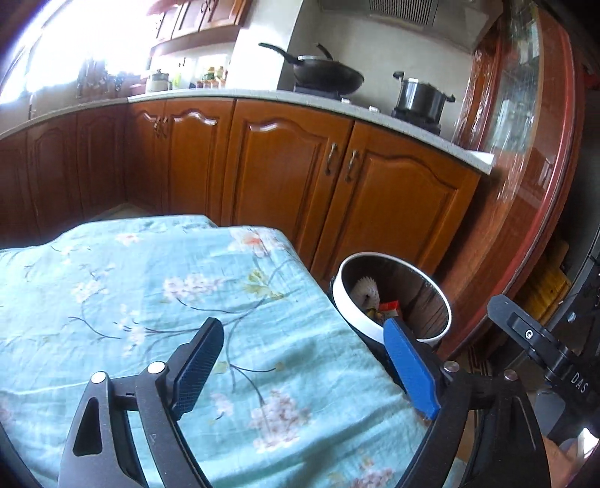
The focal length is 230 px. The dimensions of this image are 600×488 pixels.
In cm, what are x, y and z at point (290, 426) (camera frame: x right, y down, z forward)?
(-1.1, 16.2, 17.4)

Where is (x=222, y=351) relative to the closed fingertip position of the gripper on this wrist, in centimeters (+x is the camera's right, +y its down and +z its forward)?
(-8.7, 7.2, 9.8)

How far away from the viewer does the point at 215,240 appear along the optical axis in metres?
0.40

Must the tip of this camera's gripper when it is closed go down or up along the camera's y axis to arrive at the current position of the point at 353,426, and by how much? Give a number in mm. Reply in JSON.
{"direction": "down", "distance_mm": 135}

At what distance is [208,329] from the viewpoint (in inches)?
3.74

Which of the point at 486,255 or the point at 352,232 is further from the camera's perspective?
the point at 352,232

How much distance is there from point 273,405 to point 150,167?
134.0 cm

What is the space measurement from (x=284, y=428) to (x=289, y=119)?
781 mm

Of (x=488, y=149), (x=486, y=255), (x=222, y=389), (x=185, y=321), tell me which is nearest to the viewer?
(x=222, y=389)

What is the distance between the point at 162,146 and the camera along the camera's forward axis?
3.074ft

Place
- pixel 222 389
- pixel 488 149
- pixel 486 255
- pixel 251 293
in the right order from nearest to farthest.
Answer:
1. pixel 222 389
2. pixel 251 293
3. pixel 486 255
4. pixel 488 149

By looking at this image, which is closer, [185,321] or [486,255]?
[185,321]

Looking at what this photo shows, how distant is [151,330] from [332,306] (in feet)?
0.80

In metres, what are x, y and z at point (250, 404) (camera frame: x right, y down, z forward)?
(-0.050, 0.145, 0.186)

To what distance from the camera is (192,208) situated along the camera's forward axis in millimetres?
1030

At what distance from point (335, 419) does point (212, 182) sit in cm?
95.4

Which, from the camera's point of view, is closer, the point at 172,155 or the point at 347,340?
the point at 347,340

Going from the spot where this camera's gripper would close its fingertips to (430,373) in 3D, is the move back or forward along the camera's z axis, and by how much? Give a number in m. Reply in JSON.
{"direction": "back", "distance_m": 0.063}

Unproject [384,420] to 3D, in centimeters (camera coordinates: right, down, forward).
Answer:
(8.7, 17.5, 18.7)

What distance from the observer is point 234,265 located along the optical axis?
0.35m

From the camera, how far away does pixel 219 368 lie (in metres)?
0.21

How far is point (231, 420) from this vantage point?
16.7 cm

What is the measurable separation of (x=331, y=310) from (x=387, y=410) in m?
0.16

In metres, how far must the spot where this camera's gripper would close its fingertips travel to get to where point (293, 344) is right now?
0.15

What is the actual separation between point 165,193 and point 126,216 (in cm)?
34.2

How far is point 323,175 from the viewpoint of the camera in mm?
717

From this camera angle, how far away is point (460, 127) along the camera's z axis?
2.655ft
